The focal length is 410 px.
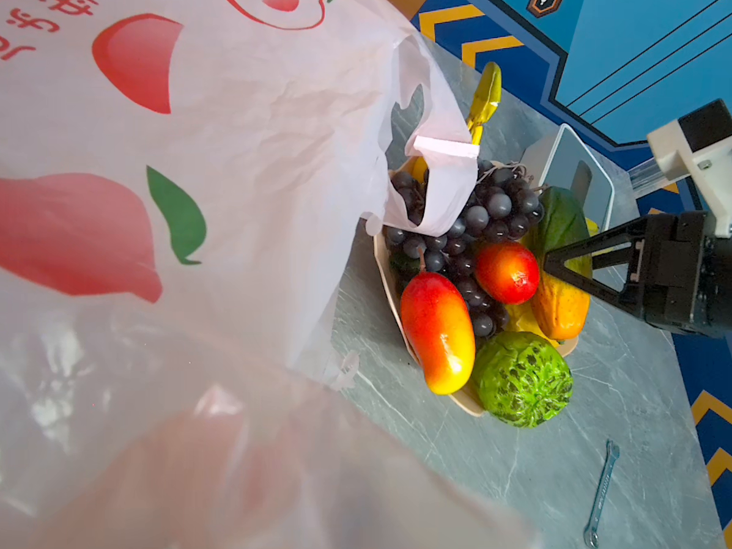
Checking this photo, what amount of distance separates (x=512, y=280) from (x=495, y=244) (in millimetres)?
32

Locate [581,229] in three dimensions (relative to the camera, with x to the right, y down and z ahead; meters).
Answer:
(0.186, -0.037, 0.364)

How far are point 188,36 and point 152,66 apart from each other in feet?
0.075

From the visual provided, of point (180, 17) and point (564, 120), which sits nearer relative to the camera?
point (180, 17)

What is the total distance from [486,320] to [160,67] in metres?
0.294

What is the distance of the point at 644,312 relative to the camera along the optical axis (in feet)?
0.940

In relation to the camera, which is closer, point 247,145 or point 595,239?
point 247,145

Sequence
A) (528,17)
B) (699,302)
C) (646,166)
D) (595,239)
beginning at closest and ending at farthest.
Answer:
(699,302) → (595,239) → (528,17) → (646,166)

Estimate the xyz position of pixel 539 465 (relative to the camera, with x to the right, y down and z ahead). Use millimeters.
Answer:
(181, 187, 445)

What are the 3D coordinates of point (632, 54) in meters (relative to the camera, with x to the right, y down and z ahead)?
(0.401, -0.313, 0.633)

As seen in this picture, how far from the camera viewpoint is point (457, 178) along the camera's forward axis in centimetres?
29.0

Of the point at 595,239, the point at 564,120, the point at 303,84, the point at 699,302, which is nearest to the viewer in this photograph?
the point at 303,84

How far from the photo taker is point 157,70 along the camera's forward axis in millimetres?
166

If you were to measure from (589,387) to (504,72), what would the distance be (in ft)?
1.503

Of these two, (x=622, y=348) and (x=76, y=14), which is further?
(x=622, y=348)

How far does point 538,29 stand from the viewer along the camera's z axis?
59.6cm

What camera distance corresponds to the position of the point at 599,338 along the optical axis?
0.592 m

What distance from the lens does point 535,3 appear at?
22.15 inches

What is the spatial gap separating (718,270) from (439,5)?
469 mm

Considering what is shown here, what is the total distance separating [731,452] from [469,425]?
550 mm

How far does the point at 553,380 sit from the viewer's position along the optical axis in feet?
1.063

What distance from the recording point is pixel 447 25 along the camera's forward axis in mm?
589

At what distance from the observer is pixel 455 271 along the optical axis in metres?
0.356
